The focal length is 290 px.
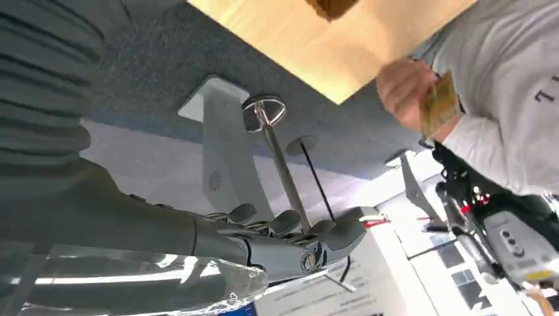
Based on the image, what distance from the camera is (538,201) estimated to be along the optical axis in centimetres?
138.2

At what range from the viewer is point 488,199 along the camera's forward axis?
1.576 m
